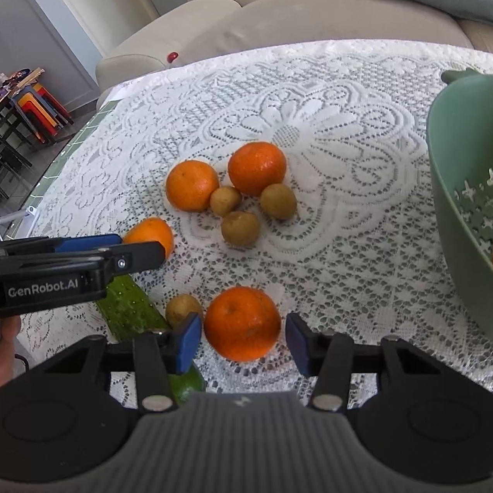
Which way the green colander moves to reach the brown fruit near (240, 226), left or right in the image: left.
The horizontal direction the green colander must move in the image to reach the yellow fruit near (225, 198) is left.
